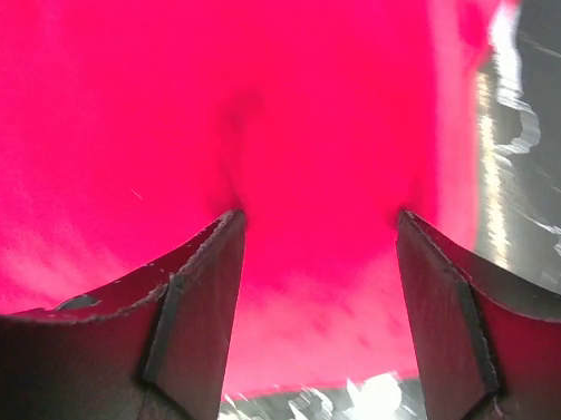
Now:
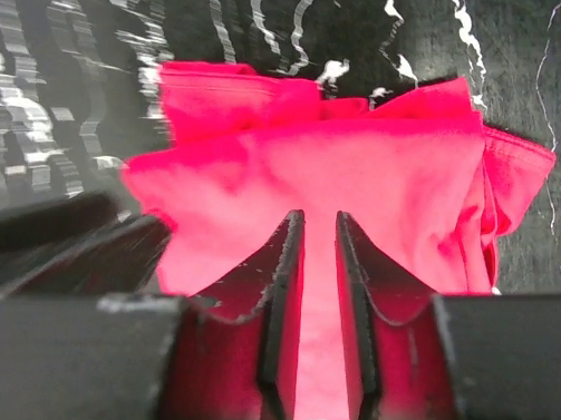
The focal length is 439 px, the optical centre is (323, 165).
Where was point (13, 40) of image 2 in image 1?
out of view
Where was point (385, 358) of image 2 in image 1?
on the gripper
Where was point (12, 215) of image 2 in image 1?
moved
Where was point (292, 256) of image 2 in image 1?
on the gripper
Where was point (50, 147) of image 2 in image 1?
out of view
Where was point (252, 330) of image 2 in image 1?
on the gripper
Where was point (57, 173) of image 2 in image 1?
out of view
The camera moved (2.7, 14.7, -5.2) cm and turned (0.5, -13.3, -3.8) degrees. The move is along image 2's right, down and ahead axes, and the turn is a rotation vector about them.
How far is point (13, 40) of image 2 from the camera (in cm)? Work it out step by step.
In image 1: out of view, so can't triangulate
Estimated depth ≈ 28.3 cm
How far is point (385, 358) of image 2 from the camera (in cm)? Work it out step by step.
In image 1: it moves with the camera, so can't triangulate
Estimated depth ≈ 5.1 cm
